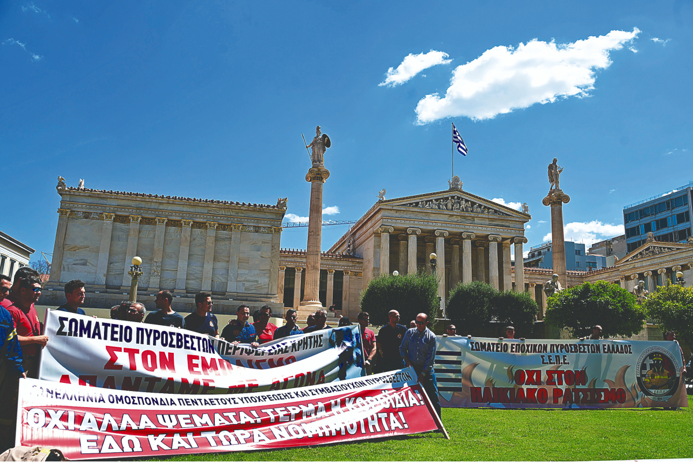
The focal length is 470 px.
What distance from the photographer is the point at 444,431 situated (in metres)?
7.49

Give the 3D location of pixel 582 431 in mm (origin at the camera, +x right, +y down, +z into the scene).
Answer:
(4209, 3581, 8430)

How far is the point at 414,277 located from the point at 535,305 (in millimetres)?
10029

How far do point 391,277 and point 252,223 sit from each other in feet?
32.9

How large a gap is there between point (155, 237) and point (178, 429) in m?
26.9

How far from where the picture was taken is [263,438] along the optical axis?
6.20 metres

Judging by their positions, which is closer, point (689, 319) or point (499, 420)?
point (499, 420)

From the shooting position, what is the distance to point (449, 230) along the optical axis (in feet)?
150

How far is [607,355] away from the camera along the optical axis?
11.6m

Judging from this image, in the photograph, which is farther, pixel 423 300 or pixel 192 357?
pixel 423 300

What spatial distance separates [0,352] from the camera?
5211mm

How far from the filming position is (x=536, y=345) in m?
11.4

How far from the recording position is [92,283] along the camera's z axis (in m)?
29.1

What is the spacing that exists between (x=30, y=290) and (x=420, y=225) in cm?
4095

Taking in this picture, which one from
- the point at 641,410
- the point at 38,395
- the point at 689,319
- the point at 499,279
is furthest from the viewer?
the point at 499,279

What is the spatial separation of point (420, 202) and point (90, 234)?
28.5 m

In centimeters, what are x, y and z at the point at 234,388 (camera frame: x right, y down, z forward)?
(-165, 232, 698)

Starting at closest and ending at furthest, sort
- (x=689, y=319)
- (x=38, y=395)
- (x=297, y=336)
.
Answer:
(x=38, y=395) → (x=297, y=336) → (x=689, y=319)

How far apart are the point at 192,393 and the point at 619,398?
1009 centimetres

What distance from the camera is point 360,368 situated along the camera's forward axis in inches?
340

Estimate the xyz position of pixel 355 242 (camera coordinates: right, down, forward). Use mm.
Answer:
(1034, 1367, 54562)

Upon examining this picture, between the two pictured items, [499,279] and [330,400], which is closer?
[330,400]

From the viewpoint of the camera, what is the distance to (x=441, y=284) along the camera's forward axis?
4397cm
